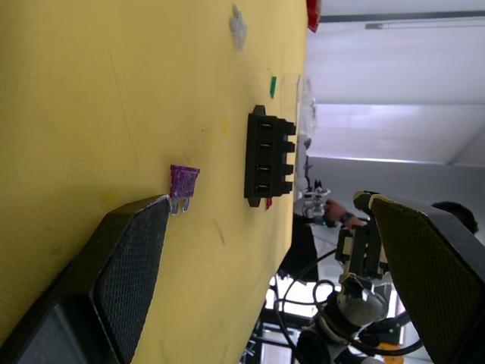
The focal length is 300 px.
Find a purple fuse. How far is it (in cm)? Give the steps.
Pixel: (183, 180)
Endpoints: (183, 212), (184, 166)
Size in the image = √((184 - 183)² + (212 - 166)²) = 46 px
True size ≈ 2.1 cm
Distance = focal length × true size / size in the image = 300 × 2.1 / 46 = 13.7 cm
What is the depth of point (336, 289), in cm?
44.0
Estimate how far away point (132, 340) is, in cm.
6.9
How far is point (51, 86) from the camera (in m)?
0.069
